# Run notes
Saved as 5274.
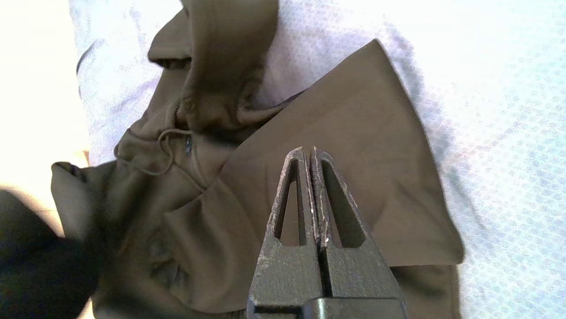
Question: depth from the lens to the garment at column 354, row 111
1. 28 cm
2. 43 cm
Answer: 1. 28 cm

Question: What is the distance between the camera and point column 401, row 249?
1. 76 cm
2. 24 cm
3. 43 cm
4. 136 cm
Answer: 2. 24 cm

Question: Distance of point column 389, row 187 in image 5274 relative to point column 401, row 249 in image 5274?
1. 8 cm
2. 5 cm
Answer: 2. 5 cm

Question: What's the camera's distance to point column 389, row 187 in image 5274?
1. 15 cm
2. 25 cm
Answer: 2. 25 cm

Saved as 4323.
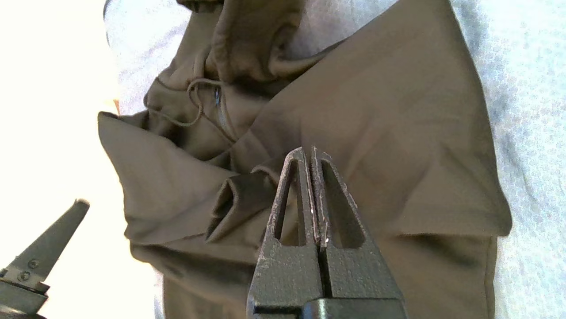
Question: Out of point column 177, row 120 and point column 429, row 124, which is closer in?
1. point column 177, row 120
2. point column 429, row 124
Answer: 2. point column 429, row 124

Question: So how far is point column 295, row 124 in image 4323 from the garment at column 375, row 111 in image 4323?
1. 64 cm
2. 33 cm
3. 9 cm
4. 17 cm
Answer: 3. 9 cm

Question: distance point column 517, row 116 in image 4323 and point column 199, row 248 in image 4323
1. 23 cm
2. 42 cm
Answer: 2. 42 cm

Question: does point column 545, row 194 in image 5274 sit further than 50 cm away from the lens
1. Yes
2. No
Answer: 2. No

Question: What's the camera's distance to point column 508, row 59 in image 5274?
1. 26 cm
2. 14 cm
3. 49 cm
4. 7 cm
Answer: 1. 26 cm

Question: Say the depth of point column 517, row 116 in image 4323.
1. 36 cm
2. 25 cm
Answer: 2. 25 cm

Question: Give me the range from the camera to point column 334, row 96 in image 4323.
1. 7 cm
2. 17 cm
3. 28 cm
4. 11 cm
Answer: 3. 28 cm

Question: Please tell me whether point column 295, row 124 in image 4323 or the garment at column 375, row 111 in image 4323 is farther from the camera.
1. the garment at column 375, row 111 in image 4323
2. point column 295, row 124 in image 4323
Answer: 2. point column 295, row 124 in image 4323

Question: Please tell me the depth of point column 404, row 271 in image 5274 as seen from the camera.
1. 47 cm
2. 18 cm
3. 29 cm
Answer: 3. 29 cm

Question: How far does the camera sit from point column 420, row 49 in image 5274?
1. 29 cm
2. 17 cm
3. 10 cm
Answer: 1. 29 cm

